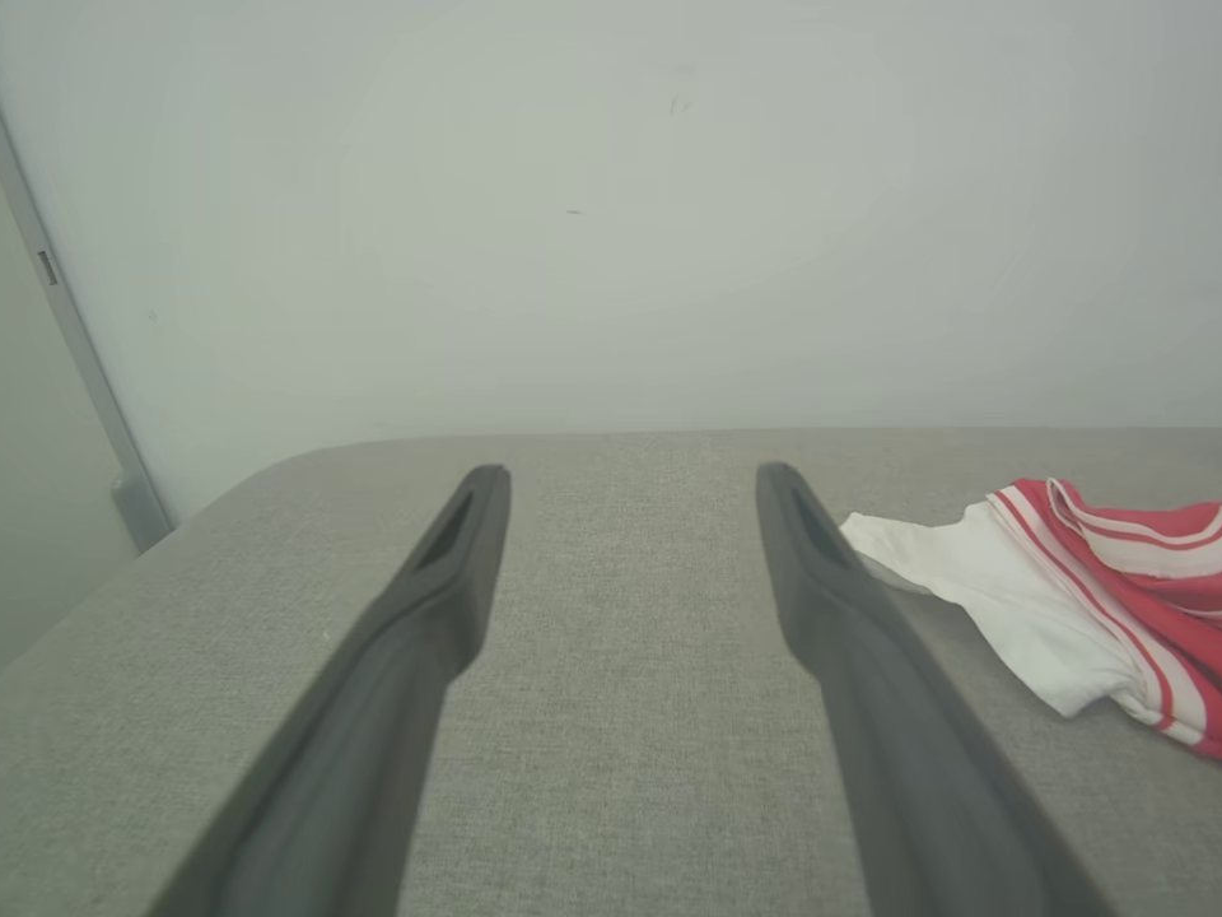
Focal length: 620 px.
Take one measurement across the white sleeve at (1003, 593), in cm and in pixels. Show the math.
Physical size ≈ 13.1 cm
Opposite edges: (912, 523), (1137, 695)
Size in the image = √((1137 - 912)² + (695 - 523)²) = 283 px
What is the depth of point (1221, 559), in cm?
26.3
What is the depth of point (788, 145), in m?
0.59
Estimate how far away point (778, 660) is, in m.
0.28
